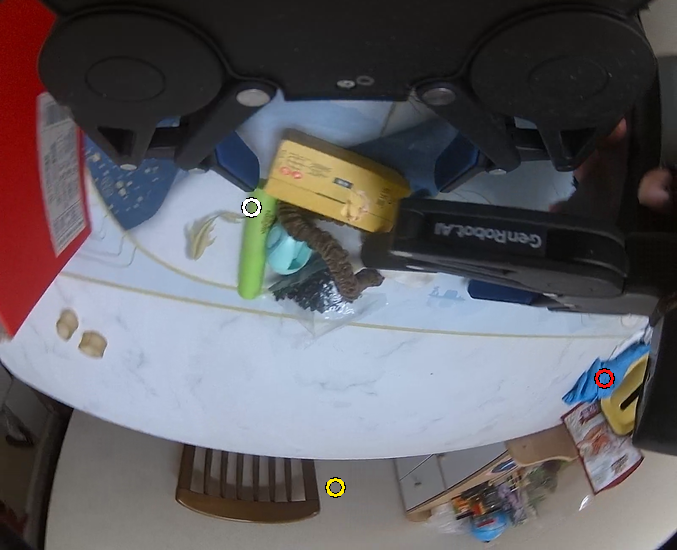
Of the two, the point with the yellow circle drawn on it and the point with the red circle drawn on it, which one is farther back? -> point with the yellow circle drawn on it
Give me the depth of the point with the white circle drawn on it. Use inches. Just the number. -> 6.8
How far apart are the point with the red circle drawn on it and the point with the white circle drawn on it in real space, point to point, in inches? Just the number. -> 24.2
